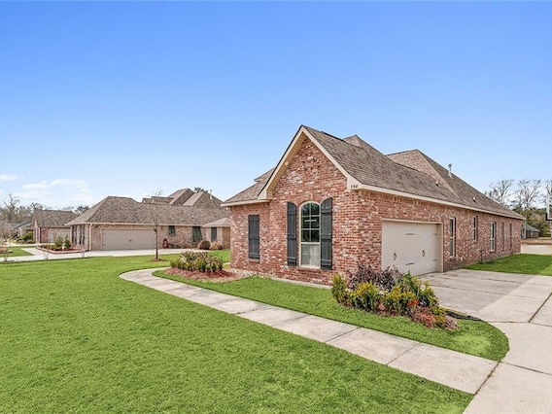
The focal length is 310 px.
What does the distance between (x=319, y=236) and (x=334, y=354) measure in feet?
19.1

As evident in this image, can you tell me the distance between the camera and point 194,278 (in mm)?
11751

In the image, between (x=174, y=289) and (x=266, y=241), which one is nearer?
(x=174, y=289)

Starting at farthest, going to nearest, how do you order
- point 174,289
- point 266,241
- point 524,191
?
point 524,191 > point 266,241 > point 174,289

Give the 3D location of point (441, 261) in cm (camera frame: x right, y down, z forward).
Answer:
(729, 242, 1348)

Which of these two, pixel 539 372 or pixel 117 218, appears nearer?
pixel 539 372

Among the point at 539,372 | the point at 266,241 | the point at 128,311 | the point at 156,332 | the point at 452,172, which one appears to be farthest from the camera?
the point at 452,172

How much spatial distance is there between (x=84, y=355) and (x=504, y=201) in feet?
223

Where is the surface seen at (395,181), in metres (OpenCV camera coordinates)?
(4.35, -0.94, 11.19)

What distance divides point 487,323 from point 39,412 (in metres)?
7.44

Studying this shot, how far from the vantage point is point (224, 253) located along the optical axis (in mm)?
26280

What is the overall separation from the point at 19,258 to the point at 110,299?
59.8 ft

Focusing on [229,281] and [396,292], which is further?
[229,281]

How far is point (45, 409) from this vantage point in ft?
10.7

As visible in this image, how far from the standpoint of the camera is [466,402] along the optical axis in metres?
3.40

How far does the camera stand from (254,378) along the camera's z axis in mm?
3948

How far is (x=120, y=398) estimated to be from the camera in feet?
11.4

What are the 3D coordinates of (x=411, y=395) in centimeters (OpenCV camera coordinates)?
(157, 218, 355)

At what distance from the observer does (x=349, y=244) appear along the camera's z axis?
940cm

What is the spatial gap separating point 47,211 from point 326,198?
47.8 meters

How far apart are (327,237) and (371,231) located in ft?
4.53

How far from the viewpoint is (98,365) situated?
4.34m

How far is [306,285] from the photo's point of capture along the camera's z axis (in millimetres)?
10286
